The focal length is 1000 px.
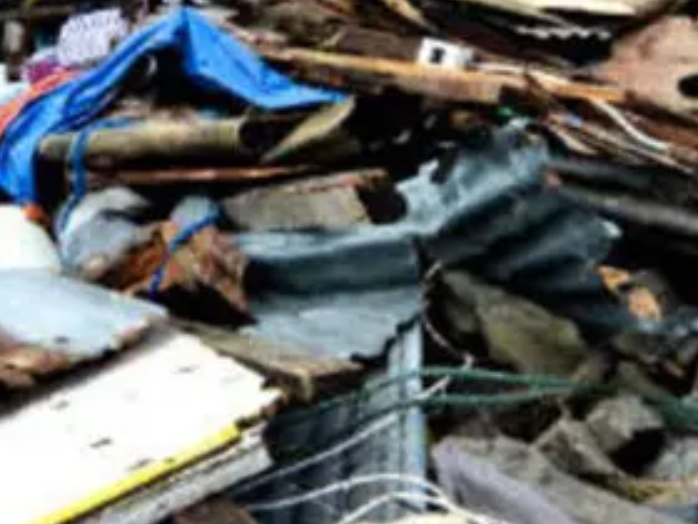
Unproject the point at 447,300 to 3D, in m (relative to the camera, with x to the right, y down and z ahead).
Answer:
(0.46, 0.18, 4.96)

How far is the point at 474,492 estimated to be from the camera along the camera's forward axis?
364cm

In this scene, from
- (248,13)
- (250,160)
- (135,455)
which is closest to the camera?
(135,455)

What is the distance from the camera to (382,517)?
11.5 ft

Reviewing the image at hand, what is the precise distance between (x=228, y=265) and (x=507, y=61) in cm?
285

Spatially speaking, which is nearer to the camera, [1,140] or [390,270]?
[390,270]

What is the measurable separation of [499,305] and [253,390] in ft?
6.29

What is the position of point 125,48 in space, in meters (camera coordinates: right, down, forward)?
(-1.39, -1.32, 6.03)

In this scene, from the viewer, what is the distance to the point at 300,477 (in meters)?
3.81

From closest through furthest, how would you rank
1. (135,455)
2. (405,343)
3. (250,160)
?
1. (135,455)
2. (405,343)
3. (250,160)

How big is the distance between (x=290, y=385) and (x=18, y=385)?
36.7 inches

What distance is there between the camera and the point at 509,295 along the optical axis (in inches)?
200

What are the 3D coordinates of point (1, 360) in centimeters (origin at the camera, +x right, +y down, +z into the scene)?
(-121, 34, 336)

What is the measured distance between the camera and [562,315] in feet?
16.9

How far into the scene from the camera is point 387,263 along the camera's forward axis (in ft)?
15.7

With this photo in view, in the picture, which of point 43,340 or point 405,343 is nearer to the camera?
point 43,340

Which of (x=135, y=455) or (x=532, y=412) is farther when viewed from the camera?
(x=532, y=412)

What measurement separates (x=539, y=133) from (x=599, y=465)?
199cm

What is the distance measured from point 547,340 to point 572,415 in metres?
0.37

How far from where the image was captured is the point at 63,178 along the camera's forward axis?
585cm

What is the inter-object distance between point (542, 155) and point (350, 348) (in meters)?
1.38

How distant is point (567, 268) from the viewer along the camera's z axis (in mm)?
5020

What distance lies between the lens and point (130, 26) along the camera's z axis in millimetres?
10578
